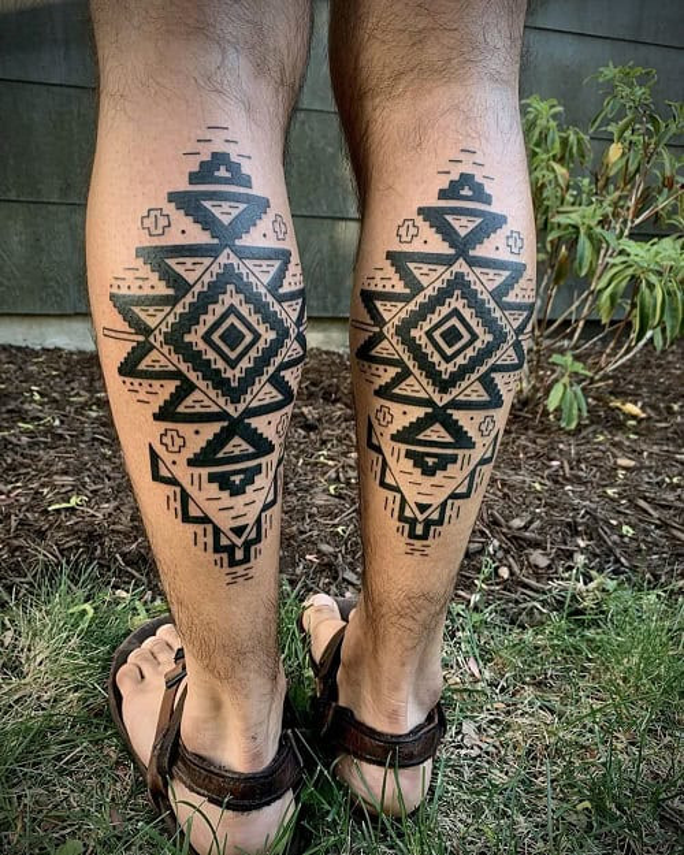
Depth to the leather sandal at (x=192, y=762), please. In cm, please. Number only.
70
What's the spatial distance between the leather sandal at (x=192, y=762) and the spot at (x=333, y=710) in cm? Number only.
12
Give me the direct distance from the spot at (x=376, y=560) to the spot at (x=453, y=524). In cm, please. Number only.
6
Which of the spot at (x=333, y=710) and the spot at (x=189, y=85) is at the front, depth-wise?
spot at (x=189, y=85)
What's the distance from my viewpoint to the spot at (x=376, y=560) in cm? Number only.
71
